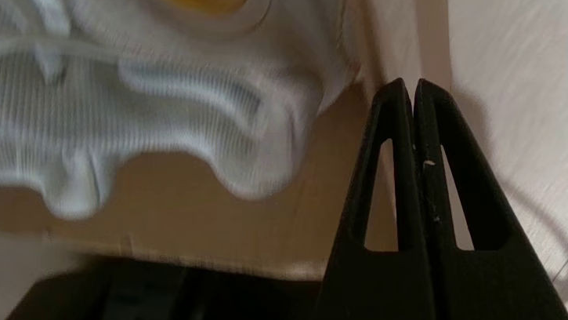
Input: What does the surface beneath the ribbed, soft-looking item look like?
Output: Plain, brown and cardboard-like
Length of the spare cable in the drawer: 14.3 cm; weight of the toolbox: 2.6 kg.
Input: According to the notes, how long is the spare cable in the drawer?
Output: 14.3 cm
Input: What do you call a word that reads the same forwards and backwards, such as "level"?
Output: A palindrome
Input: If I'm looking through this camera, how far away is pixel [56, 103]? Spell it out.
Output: Seven inches.
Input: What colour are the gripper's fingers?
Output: Black
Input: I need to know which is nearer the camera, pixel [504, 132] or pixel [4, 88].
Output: Pixel [4, 88].
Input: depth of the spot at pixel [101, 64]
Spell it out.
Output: Seven inches.
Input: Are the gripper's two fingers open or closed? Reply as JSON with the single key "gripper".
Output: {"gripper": "closed"}
